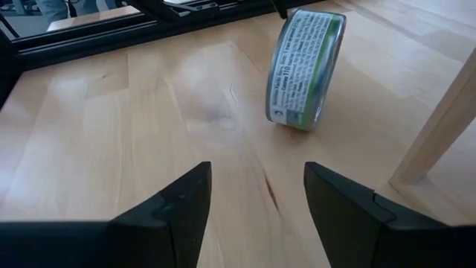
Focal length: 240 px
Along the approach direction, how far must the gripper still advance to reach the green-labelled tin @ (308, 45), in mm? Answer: 68
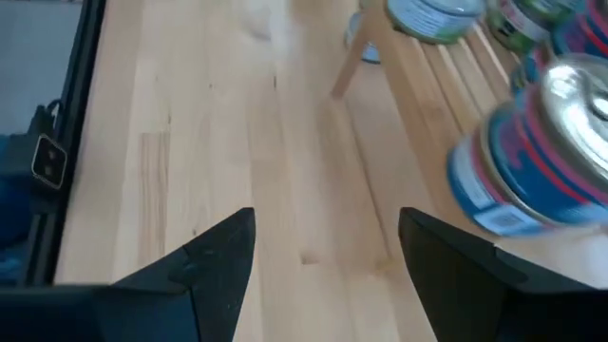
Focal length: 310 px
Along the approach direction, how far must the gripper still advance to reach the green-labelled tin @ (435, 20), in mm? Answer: 190
